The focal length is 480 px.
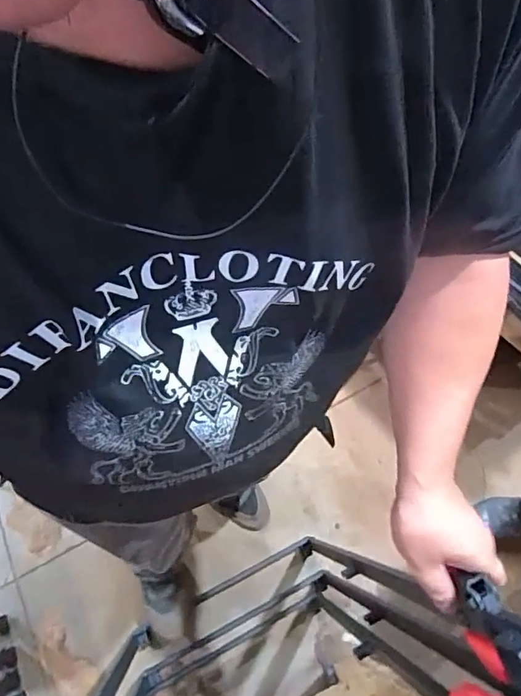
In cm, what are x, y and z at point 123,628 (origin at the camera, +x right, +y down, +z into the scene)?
(-34.2, 69.5, 120.4)

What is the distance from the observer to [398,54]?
207mm

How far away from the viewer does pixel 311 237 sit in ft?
0.79

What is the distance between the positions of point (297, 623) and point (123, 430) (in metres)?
1.15

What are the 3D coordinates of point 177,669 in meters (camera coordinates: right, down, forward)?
(-0.195, 0.751, 1.142)

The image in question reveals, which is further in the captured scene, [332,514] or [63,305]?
[332,514]

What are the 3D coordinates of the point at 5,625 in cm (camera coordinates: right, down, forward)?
(-64.2, 69.4, 120.5)

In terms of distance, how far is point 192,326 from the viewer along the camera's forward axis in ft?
0.92

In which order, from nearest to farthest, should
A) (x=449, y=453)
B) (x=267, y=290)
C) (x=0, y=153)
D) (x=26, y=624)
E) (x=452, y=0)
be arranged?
(x=0, y=153) → (x=452, y=0) → (x=267, y=290) → (x=449, y=453) → (x=26, y=624)

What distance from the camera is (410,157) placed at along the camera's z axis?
23.9 cm

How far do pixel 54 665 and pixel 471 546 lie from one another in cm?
118.5

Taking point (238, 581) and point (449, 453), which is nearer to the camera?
point (449, 453)

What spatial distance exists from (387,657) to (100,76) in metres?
0.83

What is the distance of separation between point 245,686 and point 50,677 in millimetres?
473

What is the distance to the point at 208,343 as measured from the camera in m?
0.29

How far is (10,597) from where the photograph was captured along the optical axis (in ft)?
4.10

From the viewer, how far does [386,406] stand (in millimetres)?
1420

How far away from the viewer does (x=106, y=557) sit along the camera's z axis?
1.32 meters

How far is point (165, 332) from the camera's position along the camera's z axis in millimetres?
276

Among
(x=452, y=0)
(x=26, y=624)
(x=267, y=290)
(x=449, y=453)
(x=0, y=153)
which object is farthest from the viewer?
(x=26, y=624)

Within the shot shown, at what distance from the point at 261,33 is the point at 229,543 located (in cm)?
129.9

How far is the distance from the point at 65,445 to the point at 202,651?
3.596ft

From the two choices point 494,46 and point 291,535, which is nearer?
point 494,46
